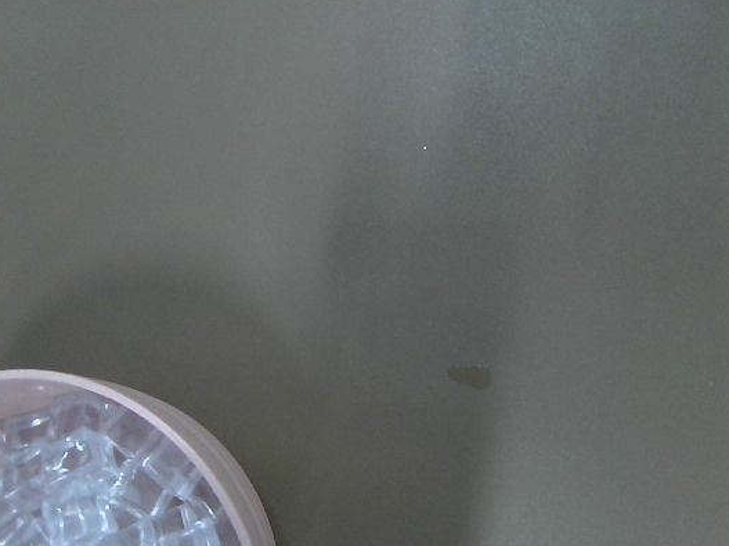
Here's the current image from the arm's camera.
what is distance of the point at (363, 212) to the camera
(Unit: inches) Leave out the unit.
13.0
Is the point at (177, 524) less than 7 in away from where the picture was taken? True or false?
False.
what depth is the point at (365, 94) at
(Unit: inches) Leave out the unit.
13.2
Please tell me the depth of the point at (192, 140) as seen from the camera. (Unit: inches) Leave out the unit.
13.8
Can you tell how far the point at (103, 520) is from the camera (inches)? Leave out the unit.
11.1
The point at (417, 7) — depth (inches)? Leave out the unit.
13.2
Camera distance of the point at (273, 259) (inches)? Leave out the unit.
13.3
